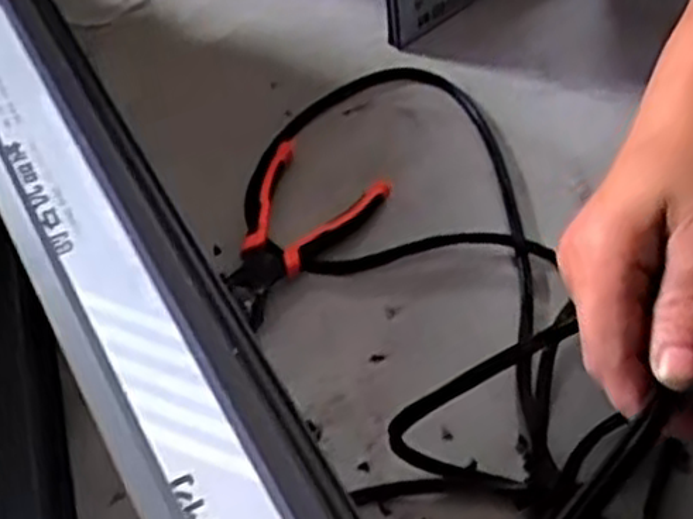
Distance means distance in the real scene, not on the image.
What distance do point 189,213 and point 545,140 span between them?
0.30 meters

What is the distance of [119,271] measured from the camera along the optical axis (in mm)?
328

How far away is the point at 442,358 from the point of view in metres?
0.67

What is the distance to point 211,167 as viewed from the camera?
0.76 m

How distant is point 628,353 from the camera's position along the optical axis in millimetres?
335

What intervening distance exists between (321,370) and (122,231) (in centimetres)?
34.1

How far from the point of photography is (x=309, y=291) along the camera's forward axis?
695 mm

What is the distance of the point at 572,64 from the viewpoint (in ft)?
2.77

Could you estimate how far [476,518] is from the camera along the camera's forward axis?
23.62 inches

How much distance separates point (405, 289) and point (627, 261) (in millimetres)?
366

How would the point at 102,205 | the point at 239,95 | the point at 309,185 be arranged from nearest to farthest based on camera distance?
1. the point at 102,205
2. the point at 309,185
3. the point at 239,95

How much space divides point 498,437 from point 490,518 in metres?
0.06

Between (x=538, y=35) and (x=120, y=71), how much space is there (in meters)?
0.38

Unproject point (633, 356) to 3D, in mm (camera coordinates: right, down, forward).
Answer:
(102, 34, 336)

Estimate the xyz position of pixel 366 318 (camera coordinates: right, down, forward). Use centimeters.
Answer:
(1.4, 4.3, 68.8)

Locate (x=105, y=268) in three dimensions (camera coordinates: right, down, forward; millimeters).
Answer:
(-84, 3, 329)

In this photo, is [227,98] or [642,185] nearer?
[642,185]

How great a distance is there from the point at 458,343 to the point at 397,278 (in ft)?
0.22

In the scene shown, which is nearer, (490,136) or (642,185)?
(642,185)

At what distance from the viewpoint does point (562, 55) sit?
846 mm

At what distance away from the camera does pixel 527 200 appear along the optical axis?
2.420ft

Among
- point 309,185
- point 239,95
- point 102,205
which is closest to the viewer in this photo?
point 102,205

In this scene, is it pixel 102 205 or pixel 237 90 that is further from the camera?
pixel 237 90
